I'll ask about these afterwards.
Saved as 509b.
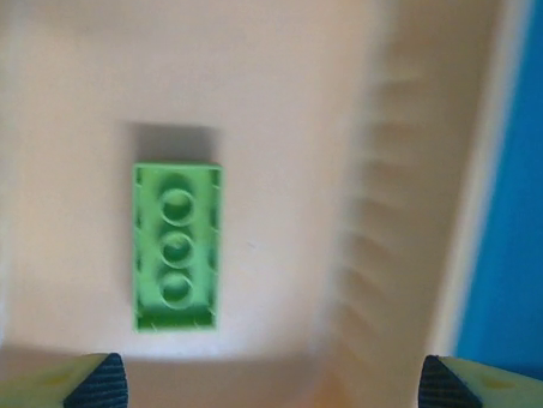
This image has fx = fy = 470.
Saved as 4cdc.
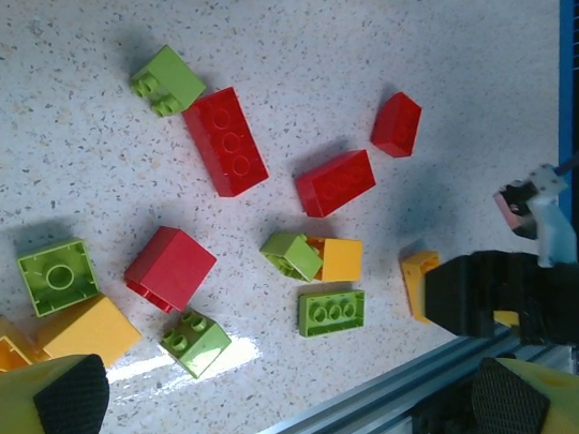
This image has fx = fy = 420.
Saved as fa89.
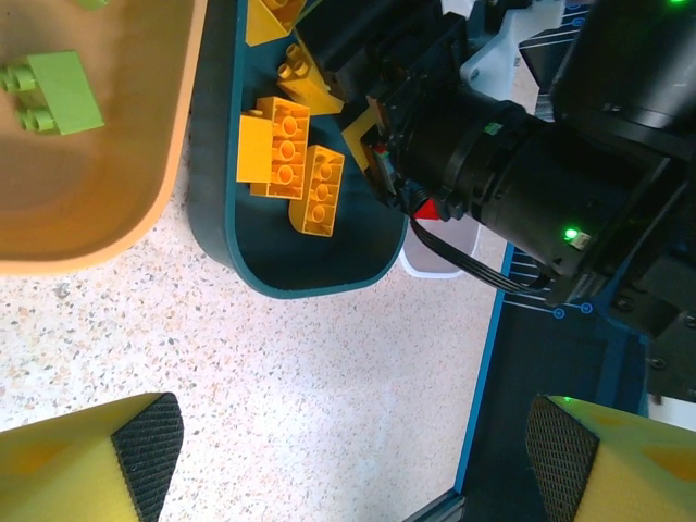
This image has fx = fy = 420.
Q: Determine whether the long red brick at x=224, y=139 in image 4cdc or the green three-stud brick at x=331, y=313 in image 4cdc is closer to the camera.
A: The long red brick sits closer.
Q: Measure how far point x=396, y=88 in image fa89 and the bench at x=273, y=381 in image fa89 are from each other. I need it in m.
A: About 0.247 m apart.
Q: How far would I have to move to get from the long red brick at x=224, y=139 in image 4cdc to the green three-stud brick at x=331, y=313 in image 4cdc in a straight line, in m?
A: The distance is about 0.171 m.
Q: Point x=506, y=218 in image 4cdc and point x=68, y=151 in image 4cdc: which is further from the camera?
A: Point x=506, y=218 in image 4cdc, I'd say.
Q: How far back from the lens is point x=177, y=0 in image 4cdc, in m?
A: Roughly 0.266 m.
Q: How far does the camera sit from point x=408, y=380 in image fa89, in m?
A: Somewhere near 0.527 m.
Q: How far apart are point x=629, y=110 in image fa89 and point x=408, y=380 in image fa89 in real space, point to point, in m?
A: That's roughly 0.432 m.
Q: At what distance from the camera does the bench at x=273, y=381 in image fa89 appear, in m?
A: Depth: 0.346 m.
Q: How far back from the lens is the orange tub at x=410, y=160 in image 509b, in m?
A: 0.156 m or so.
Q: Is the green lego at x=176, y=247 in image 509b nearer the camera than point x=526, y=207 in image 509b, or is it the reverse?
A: The nearer one is the green lego at x=176, y=247 in image 509b.
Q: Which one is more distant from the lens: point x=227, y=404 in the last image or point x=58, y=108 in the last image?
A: Point x=227, y=404 in the last image, it's more distant.
